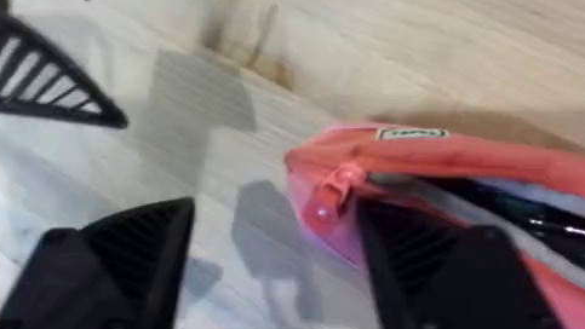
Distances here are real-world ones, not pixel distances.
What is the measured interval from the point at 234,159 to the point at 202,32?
0.09 metres

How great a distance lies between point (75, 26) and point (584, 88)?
1.129 feet

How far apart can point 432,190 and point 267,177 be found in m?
0.12

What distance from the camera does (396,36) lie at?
0.28 m

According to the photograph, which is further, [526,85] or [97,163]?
[97,163]

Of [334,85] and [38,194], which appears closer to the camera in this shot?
[334,85]

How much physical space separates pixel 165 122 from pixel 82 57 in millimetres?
88

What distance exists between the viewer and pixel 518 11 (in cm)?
26.1

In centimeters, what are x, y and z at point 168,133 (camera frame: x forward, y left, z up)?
(31.7, 9.0, 2.2)

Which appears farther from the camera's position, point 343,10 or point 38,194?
point 38,194

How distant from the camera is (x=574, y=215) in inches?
8.53

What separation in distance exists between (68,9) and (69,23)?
0.037 feet

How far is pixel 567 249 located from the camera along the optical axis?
0.22 meters

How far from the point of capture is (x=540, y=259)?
7.78 inches

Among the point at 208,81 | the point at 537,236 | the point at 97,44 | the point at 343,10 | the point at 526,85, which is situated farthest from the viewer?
the point at 97,44

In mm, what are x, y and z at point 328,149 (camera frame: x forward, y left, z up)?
(225, -18, 8)

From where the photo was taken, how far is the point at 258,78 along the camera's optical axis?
0.30 m

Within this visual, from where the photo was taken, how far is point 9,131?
35.2cm

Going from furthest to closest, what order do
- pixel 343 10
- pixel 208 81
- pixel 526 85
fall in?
pixel 208 81
pixel 343 10
pixel 526 85

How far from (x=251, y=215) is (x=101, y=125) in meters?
0.15

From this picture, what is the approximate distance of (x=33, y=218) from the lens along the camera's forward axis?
348 mm

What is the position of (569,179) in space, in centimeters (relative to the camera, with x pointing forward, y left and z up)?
(18.1, -10.9, -0.6)

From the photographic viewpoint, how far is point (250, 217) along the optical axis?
30.3 centimetres
